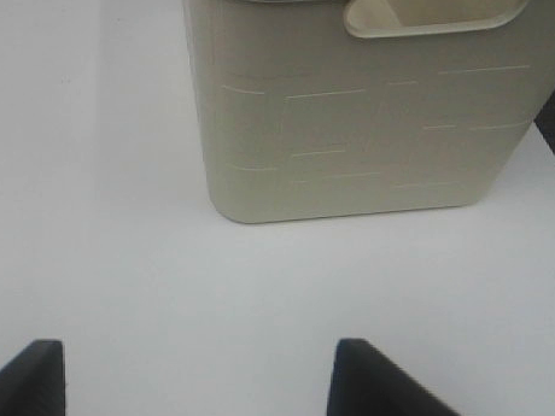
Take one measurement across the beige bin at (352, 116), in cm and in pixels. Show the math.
True span ≈ 22.0 cm
Edges: (194, 91), (553, 91)
Span in pixels = 553 - 194 = 359 px
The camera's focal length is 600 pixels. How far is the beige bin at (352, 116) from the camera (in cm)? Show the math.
Depth = focal length · true span / span in pixels = 600 · 22.0 / 359 = 36.8 cm
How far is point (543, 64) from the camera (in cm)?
35.3
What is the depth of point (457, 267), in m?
0.443
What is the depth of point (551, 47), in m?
0.343
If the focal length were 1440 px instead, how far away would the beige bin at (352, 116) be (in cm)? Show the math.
Depth = focal length · true span / span in pixels = 1440 · 22.0 / 359 = 88.2 cm
